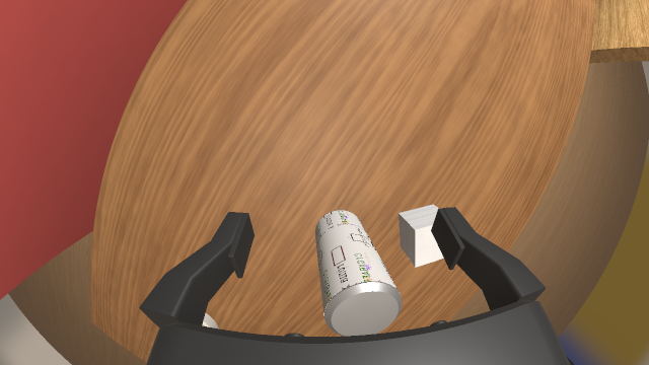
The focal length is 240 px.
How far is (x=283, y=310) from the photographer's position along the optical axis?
0.953 ft

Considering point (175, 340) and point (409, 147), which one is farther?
point (409, 147)

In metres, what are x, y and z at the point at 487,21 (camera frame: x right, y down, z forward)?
(0.217, -0.214, 0.215)

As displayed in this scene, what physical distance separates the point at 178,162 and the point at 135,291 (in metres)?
0.244

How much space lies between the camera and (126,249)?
0.252 meters

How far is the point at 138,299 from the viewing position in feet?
0.899

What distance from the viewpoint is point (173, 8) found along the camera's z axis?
361 mm

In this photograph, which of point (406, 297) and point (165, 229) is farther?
point (406, 297)

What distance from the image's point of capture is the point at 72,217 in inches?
14.54

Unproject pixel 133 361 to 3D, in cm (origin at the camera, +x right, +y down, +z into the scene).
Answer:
(-165.4, 154.9, 116.9)

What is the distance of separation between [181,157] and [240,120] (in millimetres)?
82

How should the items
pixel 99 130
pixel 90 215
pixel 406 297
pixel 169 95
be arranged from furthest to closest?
pixel 90 215, pixel 99 130, pixel 406 297, pixel 169 95

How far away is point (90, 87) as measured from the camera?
0.278 metres

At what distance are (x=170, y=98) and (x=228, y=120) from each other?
0.251ft

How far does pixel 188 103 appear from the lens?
21.8cm

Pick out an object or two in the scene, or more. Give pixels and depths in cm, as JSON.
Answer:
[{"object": "can", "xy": [353, 278], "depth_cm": 14.0}, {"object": "block", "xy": [419, 235], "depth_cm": 22.4}]

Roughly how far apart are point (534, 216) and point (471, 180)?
4.635 feet

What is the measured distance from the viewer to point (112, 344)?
111.3 cm
